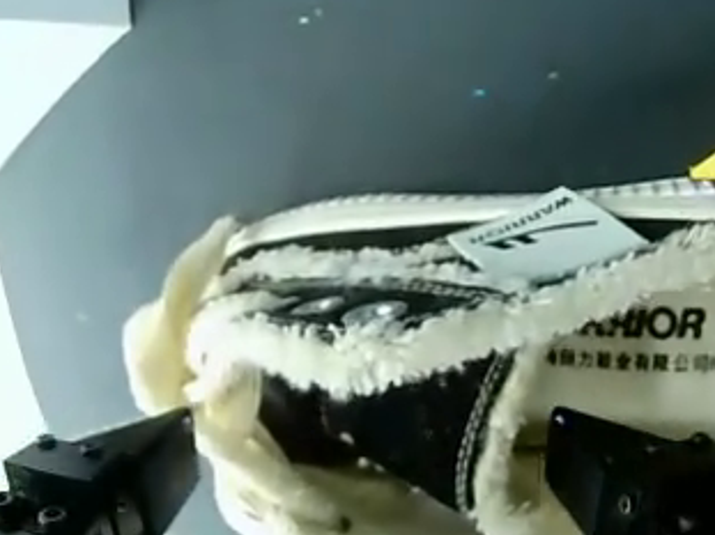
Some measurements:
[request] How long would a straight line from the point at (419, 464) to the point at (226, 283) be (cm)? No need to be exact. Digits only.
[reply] 8
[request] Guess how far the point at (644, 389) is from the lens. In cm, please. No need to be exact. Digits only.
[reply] 11
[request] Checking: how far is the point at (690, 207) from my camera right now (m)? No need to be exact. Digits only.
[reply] 0.10
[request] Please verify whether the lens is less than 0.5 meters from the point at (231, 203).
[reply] Yes
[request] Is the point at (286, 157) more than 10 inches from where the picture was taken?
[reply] No
